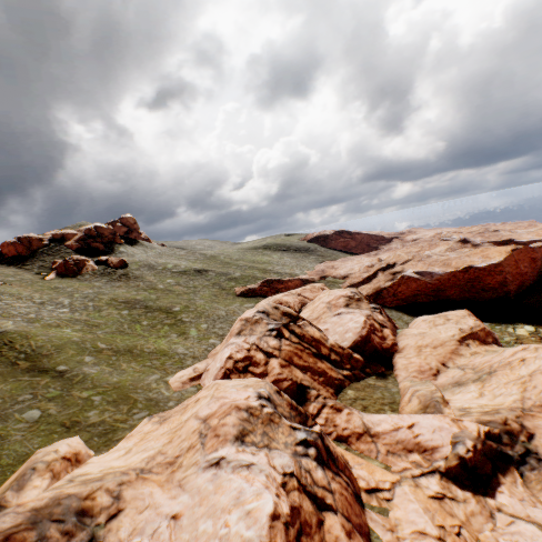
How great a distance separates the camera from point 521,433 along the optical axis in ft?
87.1

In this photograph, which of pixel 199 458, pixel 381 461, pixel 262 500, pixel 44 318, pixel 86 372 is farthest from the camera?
pixel 44 318

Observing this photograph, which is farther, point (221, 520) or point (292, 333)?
point (292, 333)

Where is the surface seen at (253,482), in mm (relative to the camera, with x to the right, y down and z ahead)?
(-795, 9377, 15432)

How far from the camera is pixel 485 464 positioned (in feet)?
78.6

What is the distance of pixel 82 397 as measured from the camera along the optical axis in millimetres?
28524

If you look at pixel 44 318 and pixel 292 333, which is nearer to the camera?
pixel 292 333

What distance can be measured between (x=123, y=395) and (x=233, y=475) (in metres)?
17.3

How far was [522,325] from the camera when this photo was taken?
53836mm

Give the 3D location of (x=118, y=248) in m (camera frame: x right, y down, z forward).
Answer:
(-32.65, -4.65, 73.97)

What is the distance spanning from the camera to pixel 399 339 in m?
43.6

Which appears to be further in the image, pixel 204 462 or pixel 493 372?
pixel 493 372

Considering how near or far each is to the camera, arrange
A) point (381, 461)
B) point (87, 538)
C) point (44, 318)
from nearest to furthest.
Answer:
point (87, 538)
point (381, 461)
point (44, 318)

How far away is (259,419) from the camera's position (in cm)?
2013

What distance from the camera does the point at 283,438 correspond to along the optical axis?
19.5 m

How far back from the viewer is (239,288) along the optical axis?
64699 millimetres

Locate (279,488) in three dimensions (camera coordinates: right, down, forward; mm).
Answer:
(338, 9848, 15855)

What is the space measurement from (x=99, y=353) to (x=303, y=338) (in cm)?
2113

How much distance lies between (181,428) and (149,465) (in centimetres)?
303

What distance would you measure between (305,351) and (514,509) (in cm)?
1826

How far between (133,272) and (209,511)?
56.6m

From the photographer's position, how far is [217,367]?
1213 inches

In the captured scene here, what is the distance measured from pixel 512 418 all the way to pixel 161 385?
28.6 metres
